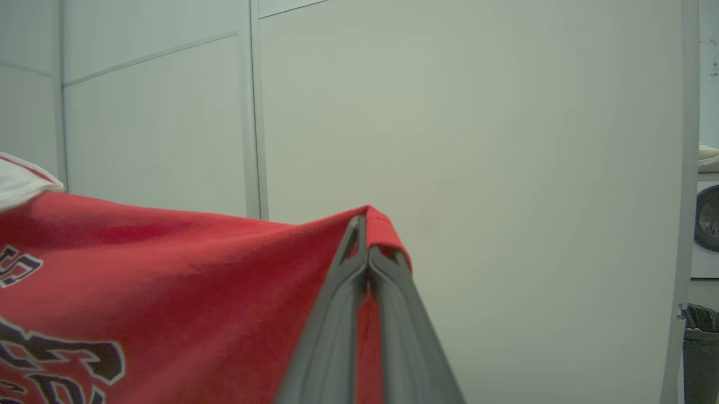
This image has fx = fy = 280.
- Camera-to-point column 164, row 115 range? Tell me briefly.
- Somewhere near 33.8 inches.
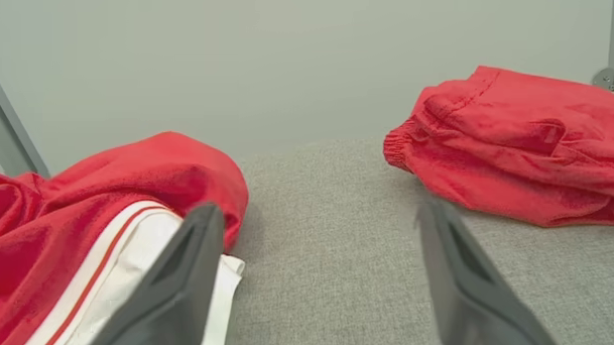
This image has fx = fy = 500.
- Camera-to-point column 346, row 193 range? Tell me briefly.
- Somewhere near 14.5 inches.
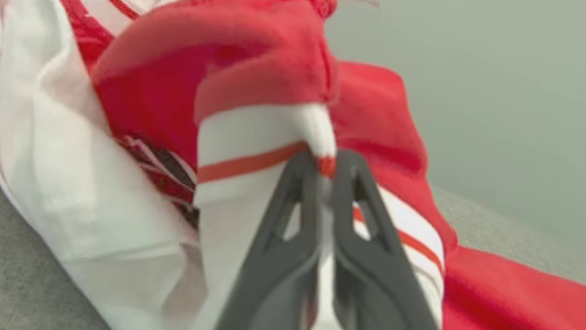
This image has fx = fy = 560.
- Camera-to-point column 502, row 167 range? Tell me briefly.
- Somewhere near 27.5 inches.
